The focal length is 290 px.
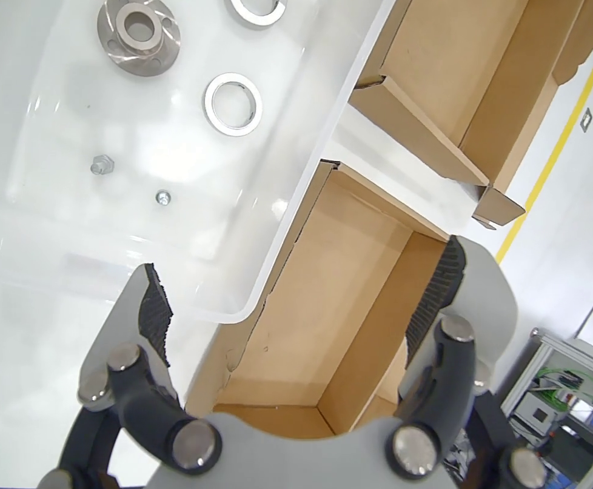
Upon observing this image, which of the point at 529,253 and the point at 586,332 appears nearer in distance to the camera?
the point at 529,253

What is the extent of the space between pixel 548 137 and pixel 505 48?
71.61 inches

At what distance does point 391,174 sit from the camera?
36.0cm

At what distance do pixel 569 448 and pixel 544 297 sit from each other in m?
1.521

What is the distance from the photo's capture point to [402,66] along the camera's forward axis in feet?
1.012

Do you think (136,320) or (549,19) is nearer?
(136,320)

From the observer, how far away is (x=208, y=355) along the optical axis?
0.325m

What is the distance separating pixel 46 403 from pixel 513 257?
2373 mm

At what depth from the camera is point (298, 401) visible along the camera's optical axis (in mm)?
423

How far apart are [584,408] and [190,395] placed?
3481 mm

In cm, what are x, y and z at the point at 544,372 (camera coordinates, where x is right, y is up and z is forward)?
(217.3, -113.3, 235.0)

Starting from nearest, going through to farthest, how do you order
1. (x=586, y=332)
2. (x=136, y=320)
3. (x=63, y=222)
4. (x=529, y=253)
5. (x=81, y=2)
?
(x=136, y=320), (x=81, y=2), (x=63, y=222), (x=529, y=253), (x=586, y=332)

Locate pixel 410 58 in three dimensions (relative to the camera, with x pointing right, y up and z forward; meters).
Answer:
(0.122, 0.203, 0.310)

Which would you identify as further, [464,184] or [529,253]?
[529,253]

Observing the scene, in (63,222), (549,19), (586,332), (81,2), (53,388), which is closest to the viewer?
(81,2)

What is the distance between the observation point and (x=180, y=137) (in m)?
0.253

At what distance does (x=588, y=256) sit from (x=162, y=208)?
3542 mm

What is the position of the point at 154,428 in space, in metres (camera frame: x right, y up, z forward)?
(-0.032, -0.041, 0.063)

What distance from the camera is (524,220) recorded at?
5.943 ft

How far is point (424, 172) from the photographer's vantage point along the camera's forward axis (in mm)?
381

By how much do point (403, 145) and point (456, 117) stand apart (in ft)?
0.309

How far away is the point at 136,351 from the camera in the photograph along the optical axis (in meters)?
0.080

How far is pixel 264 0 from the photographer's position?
0.241 meters
